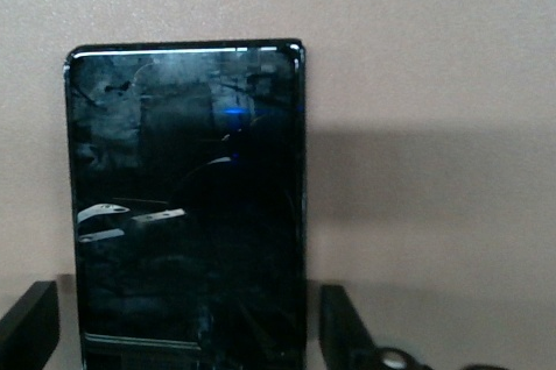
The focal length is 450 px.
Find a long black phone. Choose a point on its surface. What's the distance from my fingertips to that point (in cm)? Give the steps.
Where the fingertips would meet: pixel (193, 296), depth ≈ 16.4 cm
Long black phone: pixel (185, 199), depth ≈ 13.4 cm
Ahead = object depth − fingertip depth = 13.4 − 16.4 = -3.0 cm
Right of the fingertips ≈ 0.0 cm
Down from the fingertips ≈ -4.0 cm
Total distance = √(ahead² + right² + down²) = √((-3.0)² + 0.0² + (-4.0)²) = 5.0 cm
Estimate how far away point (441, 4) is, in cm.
13.6
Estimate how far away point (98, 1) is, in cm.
14.1
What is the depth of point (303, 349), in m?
0.14
